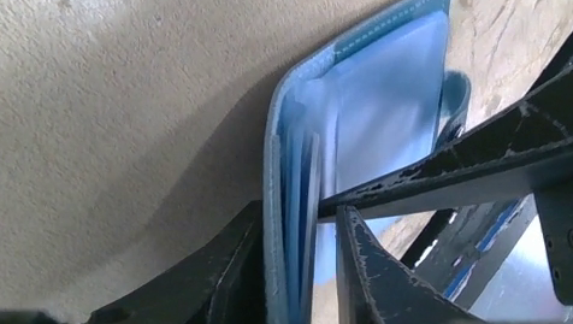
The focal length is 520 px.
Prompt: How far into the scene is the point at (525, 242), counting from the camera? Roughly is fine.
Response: Roughly 38 cm.

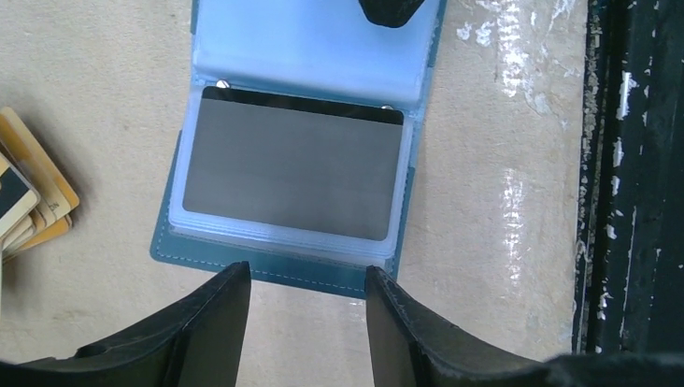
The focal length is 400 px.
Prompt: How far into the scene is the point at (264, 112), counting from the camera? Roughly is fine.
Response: Roughly 17 cm.

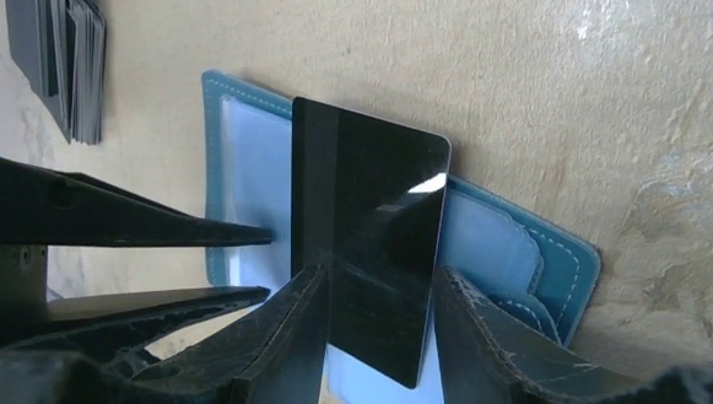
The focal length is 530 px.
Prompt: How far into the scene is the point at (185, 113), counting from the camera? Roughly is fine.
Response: Roughly 25 cm.

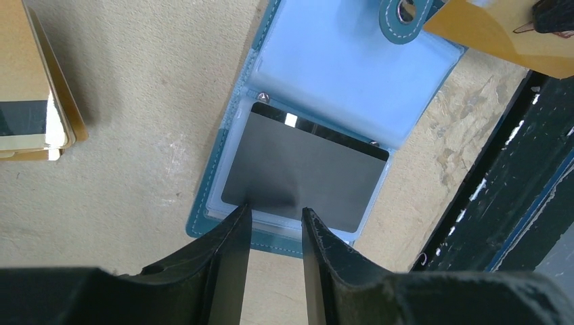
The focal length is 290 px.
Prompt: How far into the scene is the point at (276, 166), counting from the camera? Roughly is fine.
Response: Roughly 15 cm.

